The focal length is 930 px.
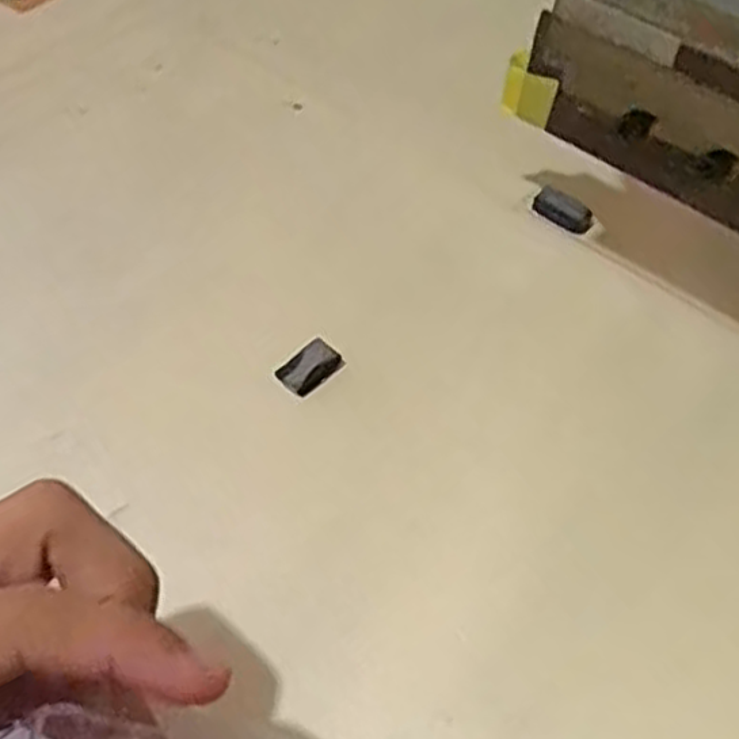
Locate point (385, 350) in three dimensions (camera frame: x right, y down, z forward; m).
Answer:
(0.006, -0.007, 0.347)

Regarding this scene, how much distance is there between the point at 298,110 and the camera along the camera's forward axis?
435 millimetres

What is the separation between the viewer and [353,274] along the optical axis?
364 mm

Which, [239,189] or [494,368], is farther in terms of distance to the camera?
[239,189]

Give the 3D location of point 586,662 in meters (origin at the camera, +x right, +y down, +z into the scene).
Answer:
(0.062, 0.085, 0.273)

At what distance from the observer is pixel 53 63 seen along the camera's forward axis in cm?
43.6

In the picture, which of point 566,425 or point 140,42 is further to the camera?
point 140,42

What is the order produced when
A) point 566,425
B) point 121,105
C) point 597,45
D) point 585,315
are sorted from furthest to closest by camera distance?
point 121,105 → point 585,315 → point 566,425 → point 597,45

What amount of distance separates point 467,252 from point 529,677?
17.7 centimetres

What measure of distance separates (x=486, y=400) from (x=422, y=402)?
22 mm

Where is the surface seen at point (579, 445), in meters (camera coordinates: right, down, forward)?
(0.071, 0.026, 0.321)

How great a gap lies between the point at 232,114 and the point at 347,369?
15.6 cm

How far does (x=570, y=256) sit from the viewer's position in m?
0.387

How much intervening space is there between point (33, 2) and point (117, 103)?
4.88 inches

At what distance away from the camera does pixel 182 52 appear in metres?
0.462

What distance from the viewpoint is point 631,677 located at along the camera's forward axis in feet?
0.888

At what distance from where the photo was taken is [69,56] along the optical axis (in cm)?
43.8

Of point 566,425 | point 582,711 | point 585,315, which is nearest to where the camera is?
point 582,711

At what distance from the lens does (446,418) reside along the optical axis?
1.078 feet

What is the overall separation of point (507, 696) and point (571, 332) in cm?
14.5

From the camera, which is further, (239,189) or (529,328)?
(239,189)

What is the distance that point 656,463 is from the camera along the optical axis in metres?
0.317
